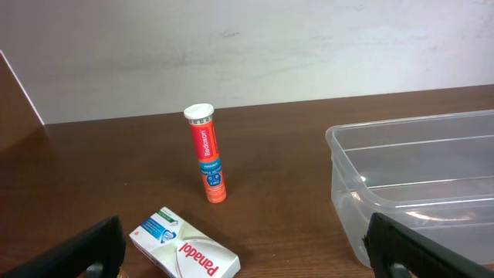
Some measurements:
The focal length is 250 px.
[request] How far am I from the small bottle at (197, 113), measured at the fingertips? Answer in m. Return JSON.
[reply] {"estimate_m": 0.201}
